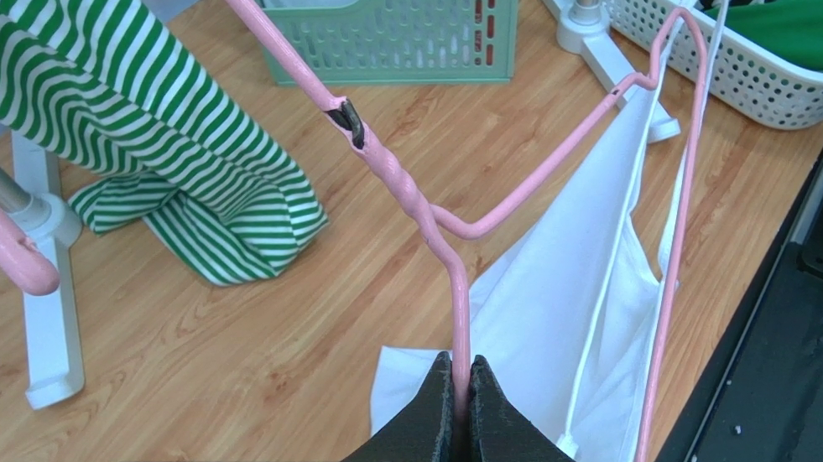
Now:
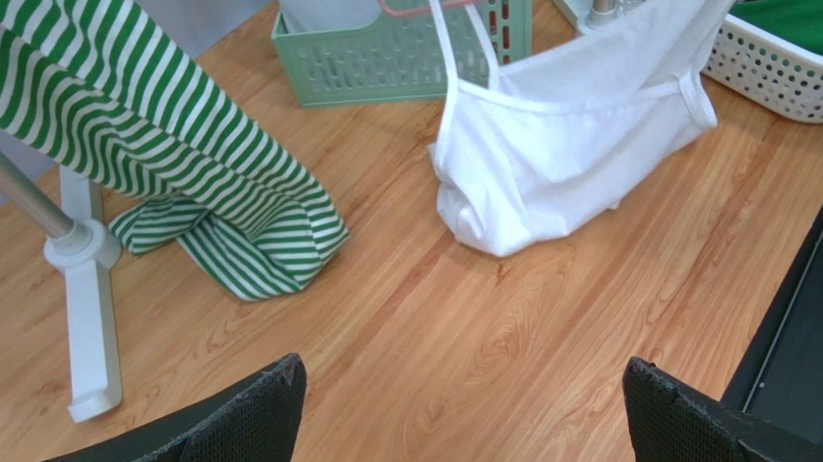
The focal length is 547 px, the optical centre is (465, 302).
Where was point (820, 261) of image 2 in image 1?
[785, 264]
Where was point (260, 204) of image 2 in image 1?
[237, 186]
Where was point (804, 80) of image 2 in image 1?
[778, 88]
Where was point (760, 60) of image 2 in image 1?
[737, 66]
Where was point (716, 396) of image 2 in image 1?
[686, 392]
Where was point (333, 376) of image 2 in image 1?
[309, 364]
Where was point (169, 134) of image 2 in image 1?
[146, 111]
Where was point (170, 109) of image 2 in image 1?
[147, 85]
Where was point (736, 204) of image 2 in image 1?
[709, 205]
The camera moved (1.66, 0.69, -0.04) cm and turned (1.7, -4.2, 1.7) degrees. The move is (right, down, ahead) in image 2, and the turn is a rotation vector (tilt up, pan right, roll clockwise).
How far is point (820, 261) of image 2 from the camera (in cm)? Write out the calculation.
Same point in image 1: (785, 264)
Lens distortion: small
Corrected for the turn = (785, 264) rotated by (-1.7, 4.2, -1.7) degrees = (840, 268)
Shift in x = 840 − 820 = 20 px
Pixels from centre = 840 − 465 = 375 px
Depth = (focal length × move right − pixels from centre × move ahead) ÷ shift = (547 × 1.66 − 375 × (-0.04)) ÷ 20 = (908.02 − (-15)) ÷ 20 = 923.02 ÷ 20 = 46.2 cm
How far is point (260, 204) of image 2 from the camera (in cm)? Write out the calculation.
Same point in image 1: (237, 186)
Lens distortion: small
Corrected for the turn = (237, 186) rotated by (-1.7, 4.2, -1.7) degrees = (281, 212)
Shift in x = 281 − 260 = 21 px
Pixels from centre = 281 − 465 = -184 px
Depth = (focal length × move right − pixels from centre × move ahead) ÷ shift = (547 × 1.66 − (-184) × (-0.04)) ÷ 21 = (908.02 − 7.36) ÷ 21 = 900.66 ÷ 21 = 42.9 cm
